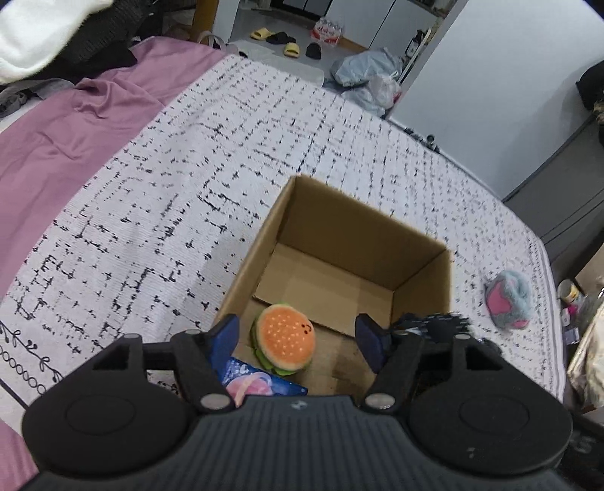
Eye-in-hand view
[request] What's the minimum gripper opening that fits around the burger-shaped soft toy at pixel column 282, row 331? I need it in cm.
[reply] I'd estimate 5.2cm.
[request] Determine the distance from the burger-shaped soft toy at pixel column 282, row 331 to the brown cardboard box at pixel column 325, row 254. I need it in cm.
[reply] I'd say 9.8cm.
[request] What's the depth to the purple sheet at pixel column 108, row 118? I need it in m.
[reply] 0.315m, roughly.
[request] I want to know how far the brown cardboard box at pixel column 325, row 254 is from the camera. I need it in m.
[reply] About 0.282m.
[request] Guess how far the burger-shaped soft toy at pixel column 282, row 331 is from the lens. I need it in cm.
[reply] About 21.5cm.
